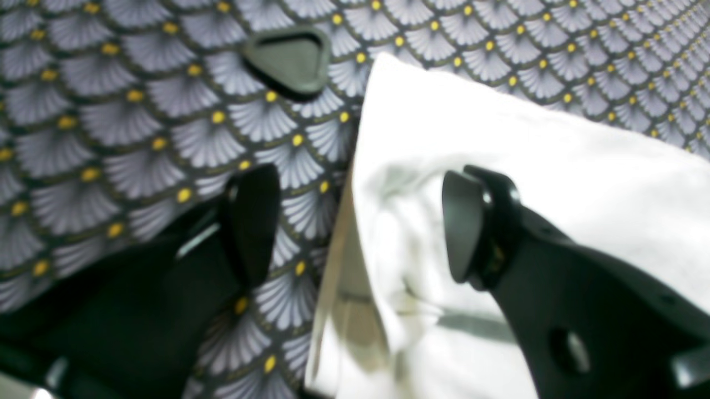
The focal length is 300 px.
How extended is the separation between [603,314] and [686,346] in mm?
12

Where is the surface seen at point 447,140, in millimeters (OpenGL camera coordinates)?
(48, 35, -167)

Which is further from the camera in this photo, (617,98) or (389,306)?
(617,98)

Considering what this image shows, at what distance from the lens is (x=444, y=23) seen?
0.193 meters

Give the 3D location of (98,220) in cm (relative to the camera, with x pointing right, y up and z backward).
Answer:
(-10.8, -0.7, -12.2)

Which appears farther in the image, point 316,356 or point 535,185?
point 535,185

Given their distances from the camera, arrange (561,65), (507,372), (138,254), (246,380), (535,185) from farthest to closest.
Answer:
(561,65), (535,185), (507,372), (246,380), (138,254)

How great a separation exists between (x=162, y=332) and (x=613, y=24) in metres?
0.331

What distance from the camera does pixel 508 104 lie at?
18.5 centimetres

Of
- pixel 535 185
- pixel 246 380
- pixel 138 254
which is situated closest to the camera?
pixel 138 254

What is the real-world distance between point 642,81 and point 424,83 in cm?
17.9

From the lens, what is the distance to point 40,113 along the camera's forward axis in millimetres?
127

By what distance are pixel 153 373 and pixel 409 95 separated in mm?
158

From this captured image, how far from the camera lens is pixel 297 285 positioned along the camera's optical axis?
13.6 centimetres

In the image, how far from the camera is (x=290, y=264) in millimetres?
137

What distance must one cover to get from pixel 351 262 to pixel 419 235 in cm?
3.6

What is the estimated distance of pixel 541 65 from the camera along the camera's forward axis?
20.2cm

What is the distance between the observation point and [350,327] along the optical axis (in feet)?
0.438

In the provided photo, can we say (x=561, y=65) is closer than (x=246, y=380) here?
No

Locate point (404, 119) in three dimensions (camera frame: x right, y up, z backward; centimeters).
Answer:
(2.4, 4.5, -16.2)

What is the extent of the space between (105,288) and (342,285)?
94 mm

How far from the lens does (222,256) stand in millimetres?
81

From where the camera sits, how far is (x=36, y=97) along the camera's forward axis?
0.422 feet
